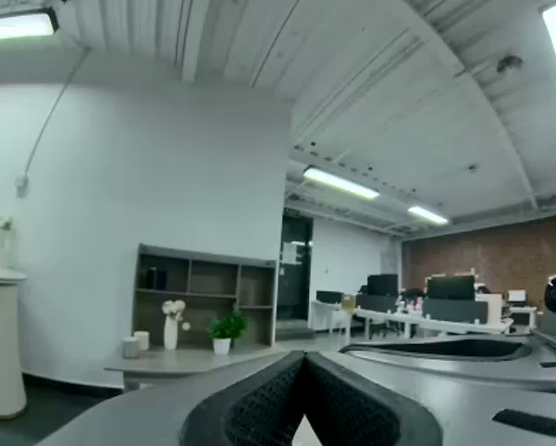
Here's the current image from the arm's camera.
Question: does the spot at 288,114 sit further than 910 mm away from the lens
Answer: yep

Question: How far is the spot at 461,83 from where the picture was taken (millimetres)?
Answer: 1371 mm

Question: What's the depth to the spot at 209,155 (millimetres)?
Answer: 1586 mm

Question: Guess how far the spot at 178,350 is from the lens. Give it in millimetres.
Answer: 1061 mm

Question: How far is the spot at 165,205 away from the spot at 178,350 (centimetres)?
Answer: 92.8 cm

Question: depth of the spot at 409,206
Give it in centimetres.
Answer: 361.3 cm

